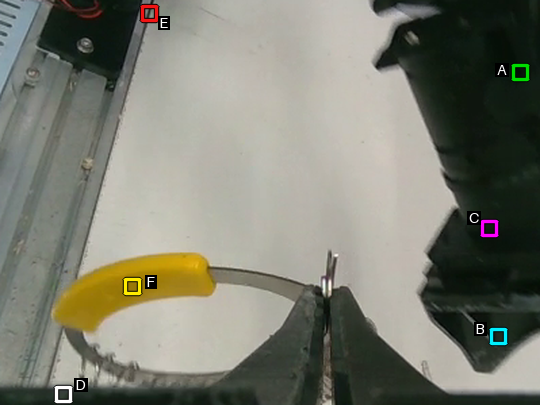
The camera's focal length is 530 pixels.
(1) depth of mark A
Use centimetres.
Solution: 20.2 centimeters
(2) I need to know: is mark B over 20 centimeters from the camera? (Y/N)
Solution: Y
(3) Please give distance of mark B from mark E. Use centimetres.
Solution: 46.7 centimeters
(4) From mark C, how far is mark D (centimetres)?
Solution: 24.7 centimeters
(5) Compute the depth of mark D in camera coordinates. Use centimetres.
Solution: 3.5 centimeters
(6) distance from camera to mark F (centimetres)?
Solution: 15.8 centimeters
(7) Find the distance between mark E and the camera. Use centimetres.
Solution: 56.8 centimeters
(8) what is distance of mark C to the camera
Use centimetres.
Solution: 25.0 centimeters
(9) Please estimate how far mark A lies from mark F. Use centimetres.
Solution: 16.6 centimeters
